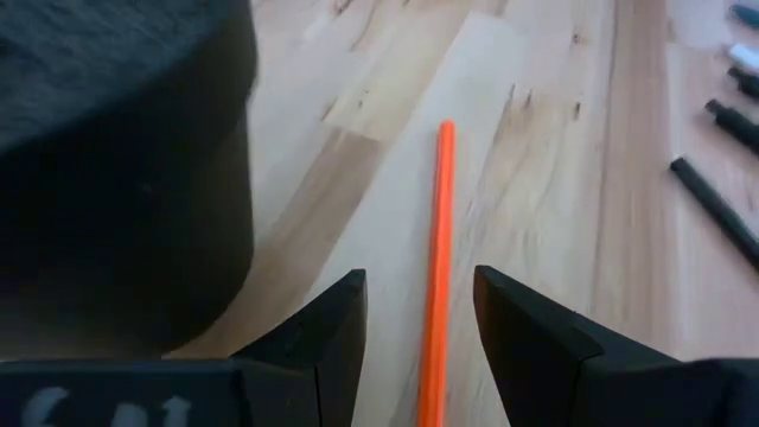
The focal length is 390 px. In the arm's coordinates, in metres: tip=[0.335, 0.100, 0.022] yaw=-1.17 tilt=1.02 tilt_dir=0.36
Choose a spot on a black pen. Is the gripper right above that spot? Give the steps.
Black pen: at (707, 196)
Spot straight below the gripper: (406, 328)
Gap right in the picture ≈ 0.141 m
Gap up in the picture ≈ 0.064 m
Picture right, in the arm's axes = (cos(yaw), sin(yaw)) = (cos(-1.17), sin(-1.17)) = (0.390, -0.921)
Picture up, in the arm's axes = (-sin(yaw), cos(yaw)) = (0.921, 0.390)
Move = gap right * picture right + gap up * picture up = 0.141 * (0.390, -0.921) + 0.064 * (0.921, 0.390) = (0.114, -0.105) m
New position = tip + move = (0.335, 0.100) + (0.114, -0.105) = (0.449, -0.005) m
Distance to move = sqrt(0.114^2 + (-0.105)^2) = 0.155 m
Lined up (within 0.02 m)? 0.155 >= 0.02, so no
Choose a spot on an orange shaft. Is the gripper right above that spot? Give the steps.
Orange shaft: at (435, 327)
Spot straight below the gripper: (406, 328)
Gap right in the picture ≈ 0.010 m
Gap up in the picture ≈ 0.000 m
Picture right, in the arm's axes = (cos(yaw), sin(yaw)) = (cos(-1.17), sin(-1.17)) = (0.390, -0.921)
Picture up, in the arm's axes = (-sin(yaw), cos(yaw)) = (0.921, 0.390)
Move = gap right * picture right + gap up * picture up = 0.010 * (0.390, -0.921) + 0.000 * (0.921, 0.390) = (0.004, -0.009) m
New position = tip + move = (0.335, 0.100) + (0.004, -0.009) = (0.339, 0.091) m
Distance to move = sqrt(0.004^2 + (-0.009)^2) = 0.010 m
Lined up (within 0.02 m)? 0.010 < 0.02, so yes
